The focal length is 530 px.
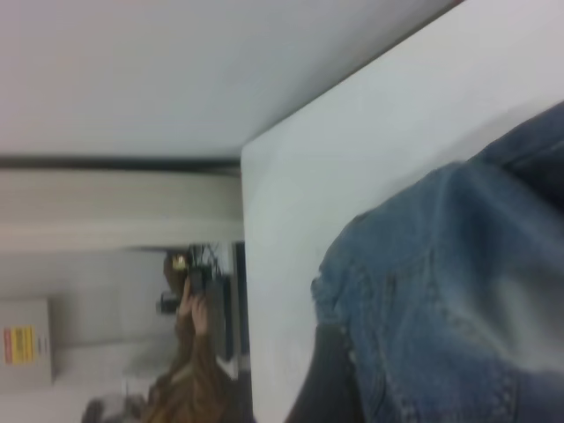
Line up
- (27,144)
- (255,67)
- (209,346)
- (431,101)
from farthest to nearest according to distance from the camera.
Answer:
(209,346)
(27,144)
(255,67)
(431,101)

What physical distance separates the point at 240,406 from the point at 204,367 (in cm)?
25.6

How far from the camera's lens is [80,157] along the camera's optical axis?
914 millimetres

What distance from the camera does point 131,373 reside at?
2592 mm

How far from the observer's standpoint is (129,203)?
926mm

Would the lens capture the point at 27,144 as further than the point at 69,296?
No

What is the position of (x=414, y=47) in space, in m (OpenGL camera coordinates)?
(0.106, 0.131, -0.416)

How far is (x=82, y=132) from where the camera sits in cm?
74.8

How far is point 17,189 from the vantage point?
861 mm

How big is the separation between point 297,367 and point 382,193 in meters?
0.326

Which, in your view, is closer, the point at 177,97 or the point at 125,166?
the point at 177,97

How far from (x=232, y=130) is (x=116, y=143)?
0.602 ft

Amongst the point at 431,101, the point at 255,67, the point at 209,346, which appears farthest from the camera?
the point at 209,346

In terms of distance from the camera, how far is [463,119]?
364 millimetres

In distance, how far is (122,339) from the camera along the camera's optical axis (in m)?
2.598

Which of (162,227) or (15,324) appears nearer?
(162,227)

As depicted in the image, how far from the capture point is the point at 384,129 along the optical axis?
459mm

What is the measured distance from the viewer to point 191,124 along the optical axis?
29.31 inches

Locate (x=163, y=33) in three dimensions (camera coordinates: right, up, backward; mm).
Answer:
(-93, 150, -443)

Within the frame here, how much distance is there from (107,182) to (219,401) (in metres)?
1.169

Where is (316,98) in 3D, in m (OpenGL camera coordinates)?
(0.045, 0.133, -0.604)

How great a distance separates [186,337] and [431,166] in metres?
2.037

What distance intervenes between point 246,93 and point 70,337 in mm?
2229
